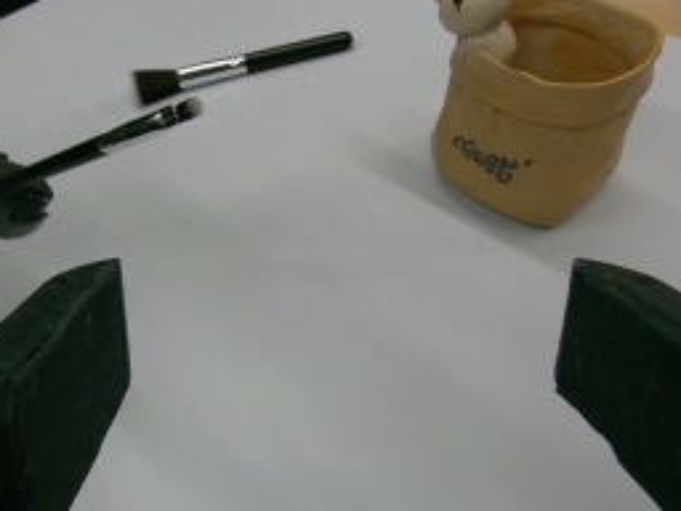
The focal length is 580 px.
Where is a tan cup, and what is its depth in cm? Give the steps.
Pixel: (538, 110)
Edges: (454, 67), (623, 137)
Size in the image = √((623 - 454)² + (137 - 67)²) = 183 px
Physical size ≈ 7.4 cm
Depth = focal length · physical size / size in the image = 580 · 7.4 / 183 = 23.5 cm
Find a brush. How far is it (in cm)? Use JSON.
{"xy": [160, 83], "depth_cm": 37.3}
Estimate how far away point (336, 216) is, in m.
0.288
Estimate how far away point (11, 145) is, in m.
0.369
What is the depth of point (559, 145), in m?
0.228
